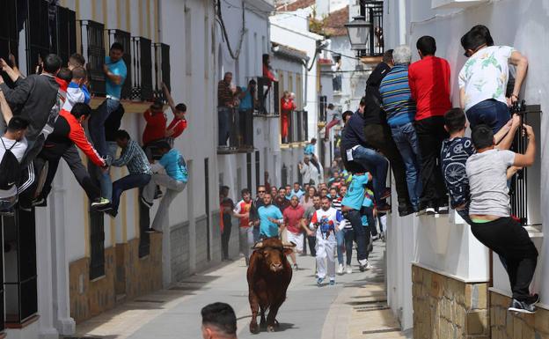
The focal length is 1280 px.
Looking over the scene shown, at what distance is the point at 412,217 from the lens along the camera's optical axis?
1767 centimetres

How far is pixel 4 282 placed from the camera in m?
17.8

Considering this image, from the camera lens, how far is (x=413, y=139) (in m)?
12.5

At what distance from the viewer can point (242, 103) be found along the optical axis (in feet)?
127

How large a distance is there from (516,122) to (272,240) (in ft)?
34.0

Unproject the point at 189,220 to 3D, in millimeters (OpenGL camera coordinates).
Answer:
(-2040, -1226, -30750)

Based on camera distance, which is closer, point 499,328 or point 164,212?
point 499,328

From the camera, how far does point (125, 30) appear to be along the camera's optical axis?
24922 mm

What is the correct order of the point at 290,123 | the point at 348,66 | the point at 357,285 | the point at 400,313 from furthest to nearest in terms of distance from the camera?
the point at 348,66 → the point at 290,123 → the point at 357,285 → the point at 400,313

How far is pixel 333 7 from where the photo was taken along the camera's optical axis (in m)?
76.8

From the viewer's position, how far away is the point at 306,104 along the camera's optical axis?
58781 millimetres

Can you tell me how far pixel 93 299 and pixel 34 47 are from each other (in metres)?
6.31

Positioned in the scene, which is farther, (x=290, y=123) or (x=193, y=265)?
(x=290, y=123)

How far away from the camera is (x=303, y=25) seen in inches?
2359

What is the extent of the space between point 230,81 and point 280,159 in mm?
13914

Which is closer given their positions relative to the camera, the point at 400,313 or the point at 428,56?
the point at 428,56

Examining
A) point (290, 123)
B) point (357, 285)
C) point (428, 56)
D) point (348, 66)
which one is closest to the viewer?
point (428, 56)

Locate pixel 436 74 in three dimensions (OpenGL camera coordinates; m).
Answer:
(1.55, 0.91, -12.23)

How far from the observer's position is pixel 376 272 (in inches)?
1177

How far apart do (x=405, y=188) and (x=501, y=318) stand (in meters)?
1.95

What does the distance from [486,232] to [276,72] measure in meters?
39.6

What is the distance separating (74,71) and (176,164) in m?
7.31

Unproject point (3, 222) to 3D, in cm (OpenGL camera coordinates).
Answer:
(-370, -72, -1744)
